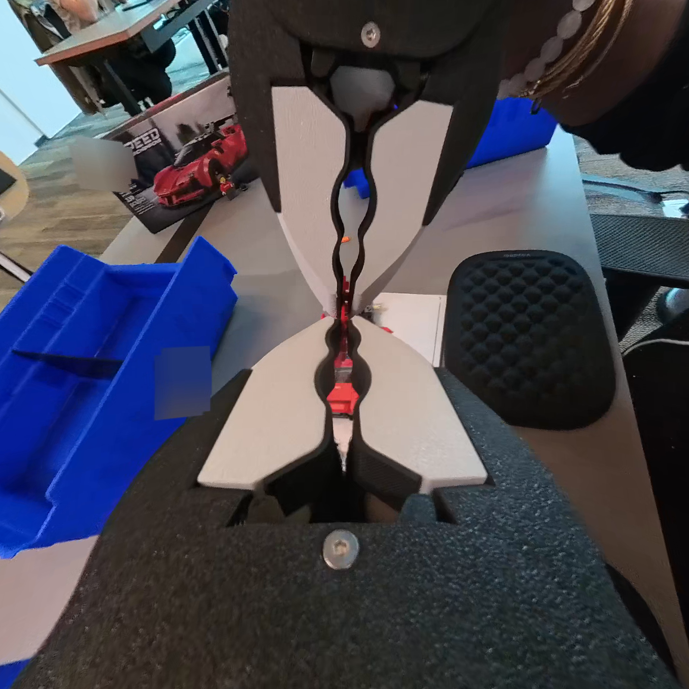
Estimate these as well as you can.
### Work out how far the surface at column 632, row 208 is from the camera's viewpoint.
~117.0cm

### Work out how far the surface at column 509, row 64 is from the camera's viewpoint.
~16.1cm

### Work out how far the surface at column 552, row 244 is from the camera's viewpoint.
~32.9cm

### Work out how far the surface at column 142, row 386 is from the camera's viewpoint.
~26.3cm

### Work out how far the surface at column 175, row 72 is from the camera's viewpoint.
~325.3cm

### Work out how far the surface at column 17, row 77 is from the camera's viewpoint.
~321.0cm

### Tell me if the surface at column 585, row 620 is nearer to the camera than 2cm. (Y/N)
N

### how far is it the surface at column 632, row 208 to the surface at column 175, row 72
~440.1cm

